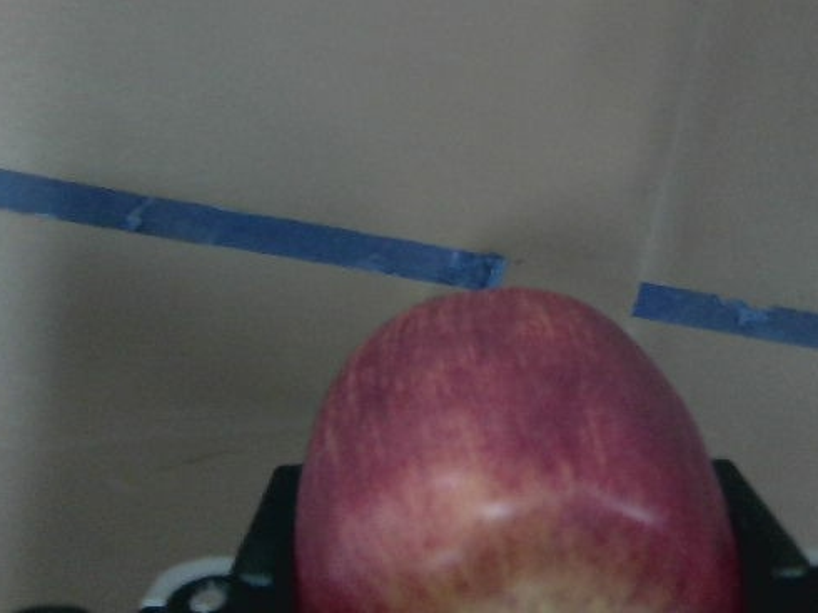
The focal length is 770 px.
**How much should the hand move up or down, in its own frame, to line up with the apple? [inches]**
1.0 inches up.

